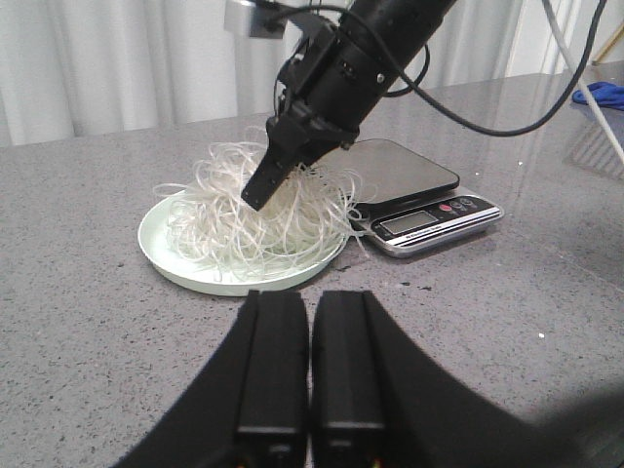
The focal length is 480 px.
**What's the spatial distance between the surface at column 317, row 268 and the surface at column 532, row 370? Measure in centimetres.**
approx 16.8 centimetres

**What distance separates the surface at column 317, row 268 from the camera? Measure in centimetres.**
Approximately 38.6 centimetres.

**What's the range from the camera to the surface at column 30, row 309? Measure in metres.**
Its depth is about 0.358 metres.

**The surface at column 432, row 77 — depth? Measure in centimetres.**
Roughly 98.7 centimetres from the viewpoint.

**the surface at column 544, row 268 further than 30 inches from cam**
No.

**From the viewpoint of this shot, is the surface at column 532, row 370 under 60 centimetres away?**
Yes.

